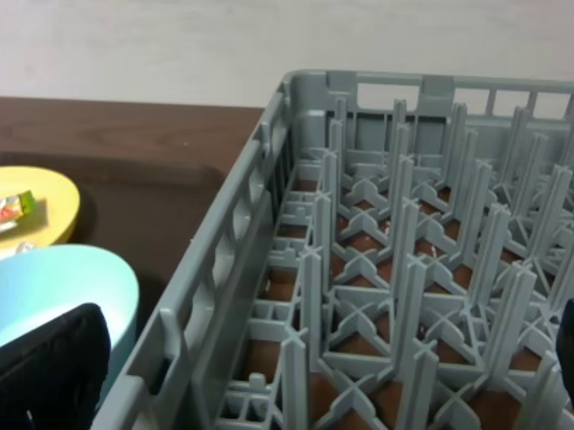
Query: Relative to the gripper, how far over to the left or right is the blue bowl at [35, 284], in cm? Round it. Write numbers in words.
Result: nineteen centimetres left
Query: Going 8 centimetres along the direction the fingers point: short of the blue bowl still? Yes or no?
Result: yes
